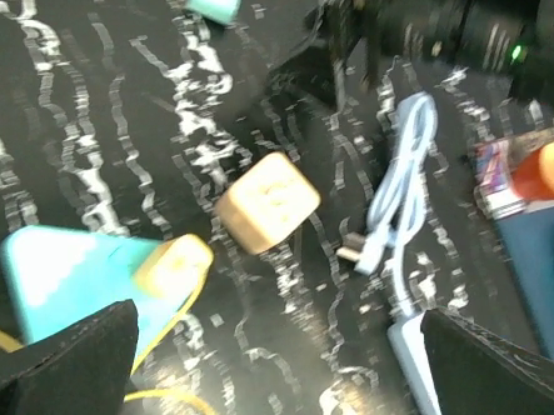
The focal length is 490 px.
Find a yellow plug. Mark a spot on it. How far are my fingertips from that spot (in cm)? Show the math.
Where the fingertips would meet: at (283, 313), depth ≈ 14.9 cm
Yellow plug: at (180, 260), depth ≈ 31.4 cm
Ahead = object depth - fingertip depth = 31.4 - 14.9 = 16.5 cm
Right of the fingertips ≈ -6.8 cm
Down from the fingertips ≈ -1.2 cm
Distance = √(ahead² + right² + down²) = √(16.5² + (-6.8)² + (-1.2)²) = 17.9 cm
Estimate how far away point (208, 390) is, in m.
0.384
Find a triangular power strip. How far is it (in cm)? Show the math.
Position in the image: (66, 275)
Edge pixels: (8, 281), (183, 303)
Size in the image = √((183 - 8)² + (303 - 281)²) = 176 px
Actual size ≈ 11.4 cm
Depth = focal length · actual size / size in the image = 490 · 11.4 / 176 = 31.7 cm
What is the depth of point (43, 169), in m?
0.369
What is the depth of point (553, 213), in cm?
59.9
